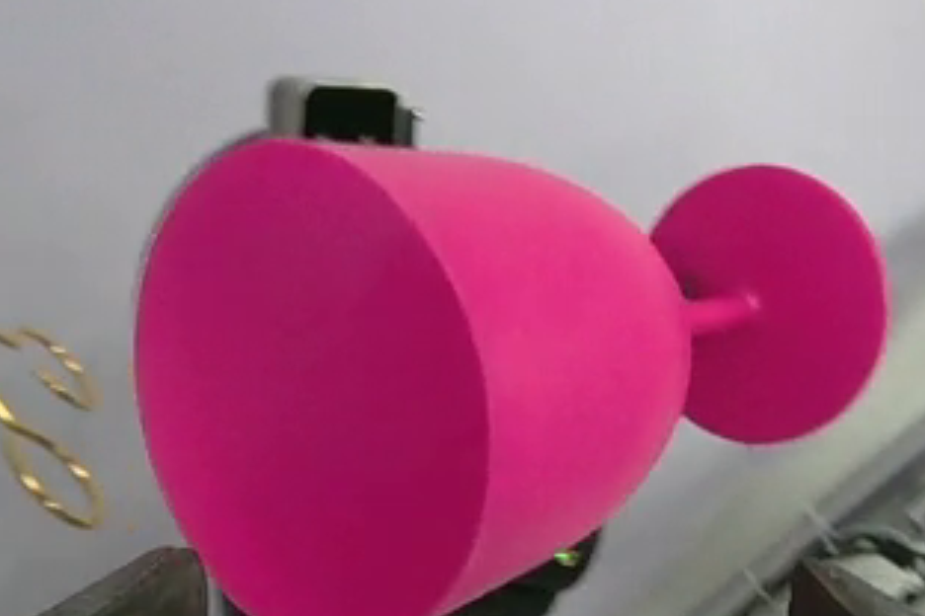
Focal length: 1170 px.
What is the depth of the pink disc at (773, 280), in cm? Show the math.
Actual span ≈ 7.0 cm
Endpoints: (752, 168), (802, 433)
Span in pixels = √((802 − 752)² + (433 − 168)²) = 270 px
Distance = focal length × actual span ÷ span in pixels = 1170 × 7.0 ÷ 270 = 30.3 cm
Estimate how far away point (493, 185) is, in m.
0.183
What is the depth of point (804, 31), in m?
0.808
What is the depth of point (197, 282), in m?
0.185
